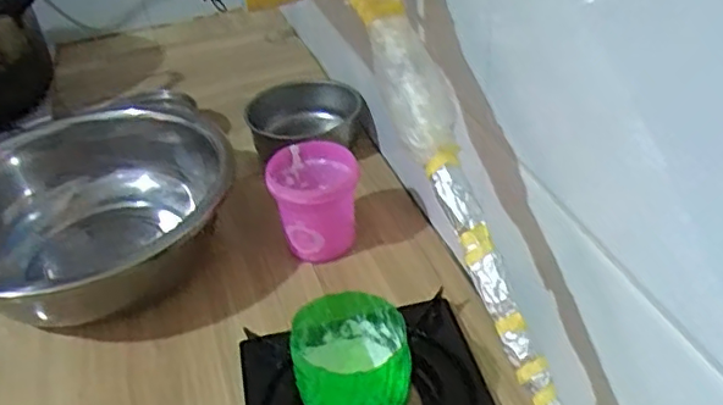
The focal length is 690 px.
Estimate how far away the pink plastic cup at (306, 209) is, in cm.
75.1
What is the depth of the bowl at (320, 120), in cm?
94.7
